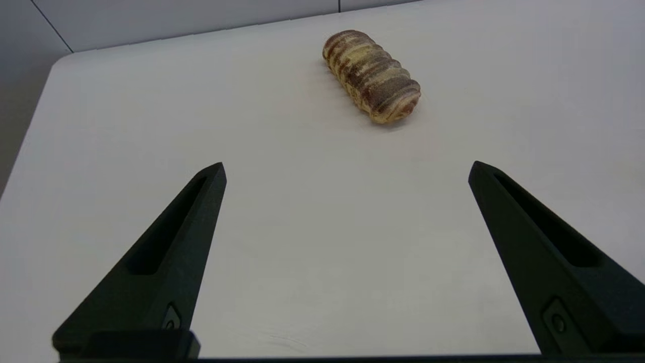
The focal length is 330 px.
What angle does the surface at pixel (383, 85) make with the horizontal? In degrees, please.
19
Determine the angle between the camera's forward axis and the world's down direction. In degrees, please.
33
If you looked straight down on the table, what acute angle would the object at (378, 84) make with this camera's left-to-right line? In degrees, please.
59
